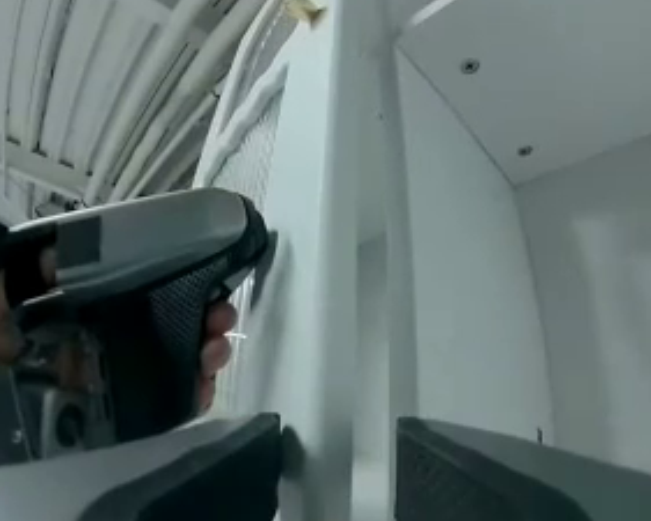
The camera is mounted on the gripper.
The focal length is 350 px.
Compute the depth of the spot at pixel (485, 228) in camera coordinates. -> roughly 0.261 m
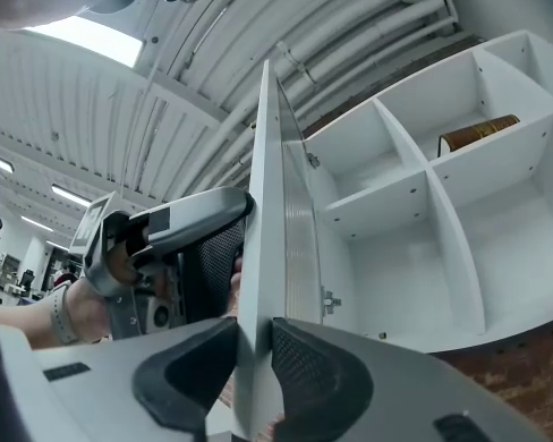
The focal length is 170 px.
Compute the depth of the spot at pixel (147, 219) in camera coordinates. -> roughly 0.112 m
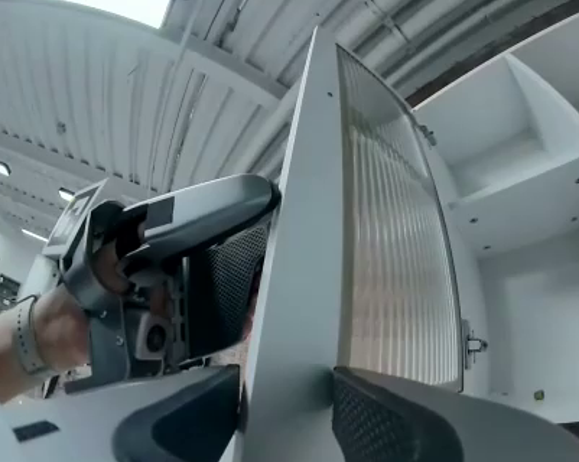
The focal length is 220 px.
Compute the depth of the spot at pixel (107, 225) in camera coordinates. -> roughly 0.121 m
